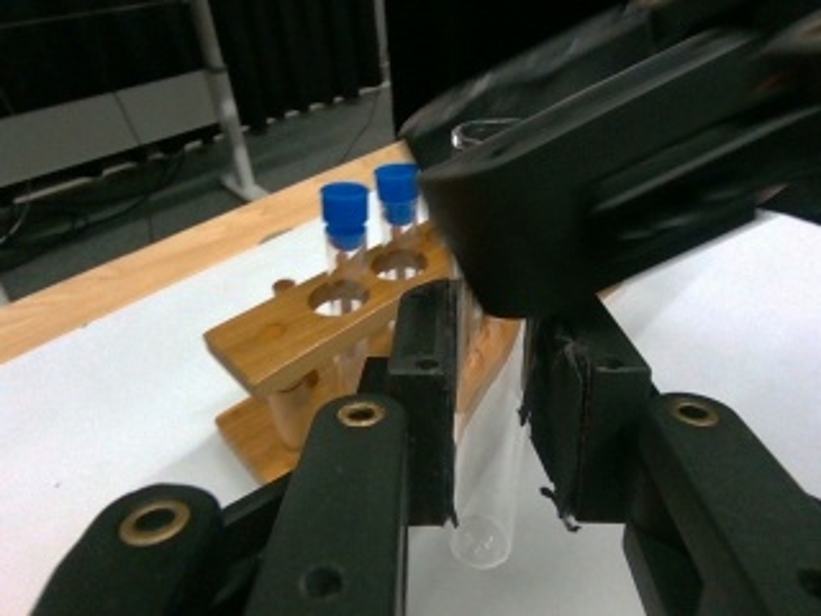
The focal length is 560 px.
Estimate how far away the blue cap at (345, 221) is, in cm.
18.4
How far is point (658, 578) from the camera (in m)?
0.067
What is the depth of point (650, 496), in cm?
7.0
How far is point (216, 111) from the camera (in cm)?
165.1
